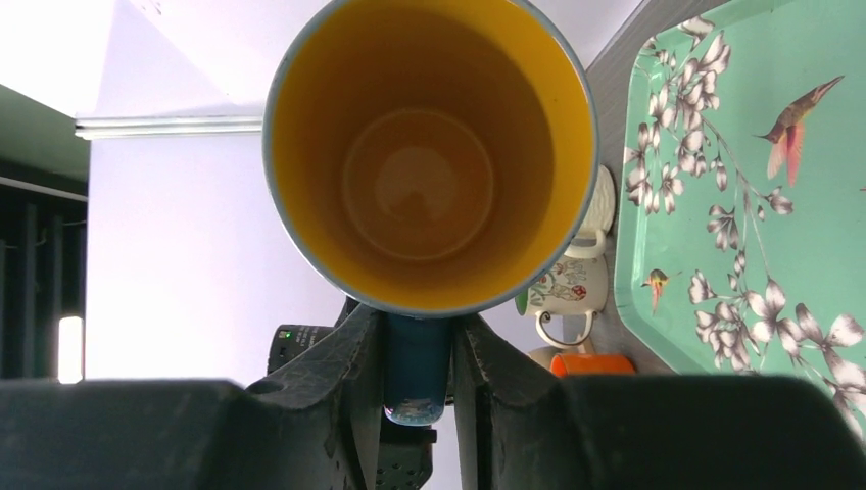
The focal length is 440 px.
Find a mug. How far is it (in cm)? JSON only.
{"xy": [428, 96], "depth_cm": 14.3}
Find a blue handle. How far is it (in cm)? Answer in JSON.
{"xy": [419, 337], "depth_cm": 12.8}
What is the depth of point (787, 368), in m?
0.29
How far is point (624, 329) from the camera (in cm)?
54.6
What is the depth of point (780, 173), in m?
0.30
